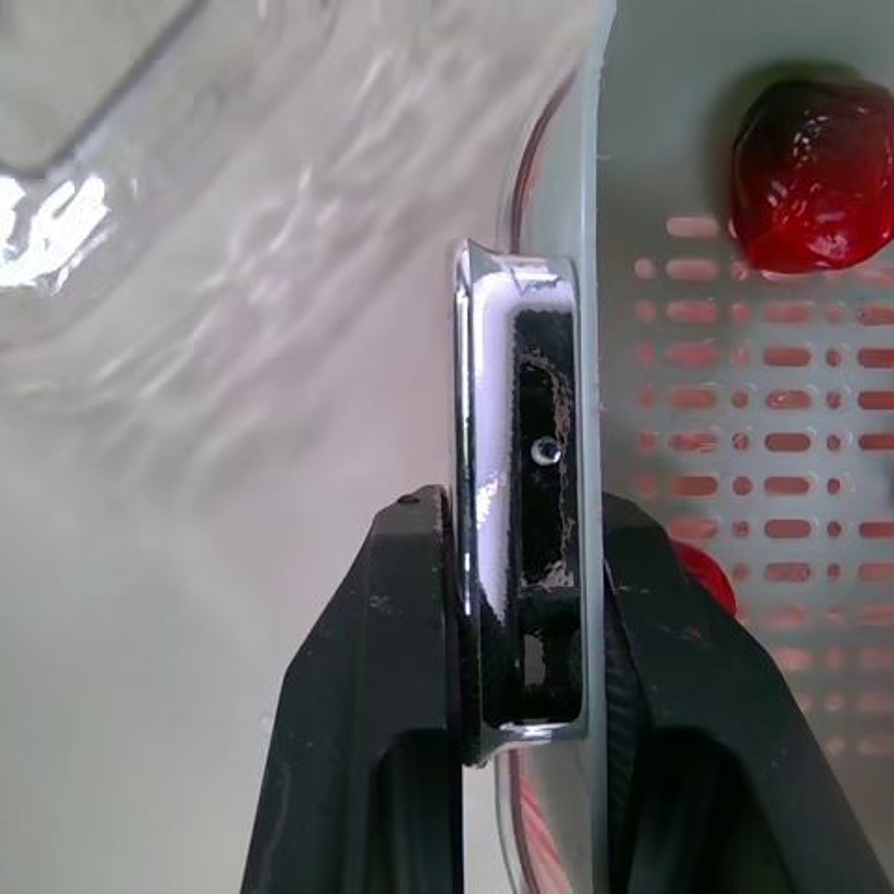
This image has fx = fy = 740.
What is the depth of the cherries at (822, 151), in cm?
12.5
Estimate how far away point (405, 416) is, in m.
0.173
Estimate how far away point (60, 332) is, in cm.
17.0
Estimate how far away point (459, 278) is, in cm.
7.0
